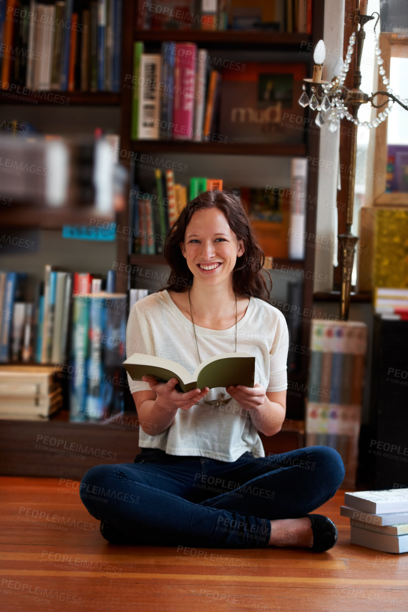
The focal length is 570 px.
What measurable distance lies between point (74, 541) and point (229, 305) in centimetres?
73

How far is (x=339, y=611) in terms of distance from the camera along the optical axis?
44.1 inches

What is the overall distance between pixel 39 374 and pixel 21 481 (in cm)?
38

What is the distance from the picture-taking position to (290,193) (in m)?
2.16

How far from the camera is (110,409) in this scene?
6.85 feet

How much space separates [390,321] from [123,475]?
1.03 metres

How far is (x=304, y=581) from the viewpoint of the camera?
1254 millimetres

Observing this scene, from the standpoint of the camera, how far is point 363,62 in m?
2.22

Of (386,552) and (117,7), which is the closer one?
(386,552)

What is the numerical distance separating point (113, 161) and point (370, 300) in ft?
3.63

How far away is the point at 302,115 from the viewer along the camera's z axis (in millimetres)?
2113

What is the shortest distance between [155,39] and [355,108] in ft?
2.50

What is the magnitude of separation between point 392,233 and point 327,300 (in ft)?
1.15

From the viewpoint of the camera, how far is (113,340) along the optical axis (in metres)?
2.09

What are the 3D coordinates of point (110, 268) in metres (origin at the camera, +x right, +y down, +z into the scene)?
(-0.38, -0.15, 2.29)

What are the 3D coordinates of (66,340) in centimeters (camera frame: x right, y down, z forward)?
(-52, 13, 215)

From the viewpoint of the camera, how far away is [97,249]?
230cm

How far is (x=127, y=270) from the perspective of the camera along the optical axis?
209 centimetres

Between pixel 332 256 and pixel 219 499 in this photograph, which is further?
pixel 332 256

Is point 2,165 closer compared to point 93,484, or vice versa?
point 93,484

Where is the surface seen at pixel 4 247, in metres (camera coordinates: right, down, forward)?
(-0.80, -0.23, 2.28)
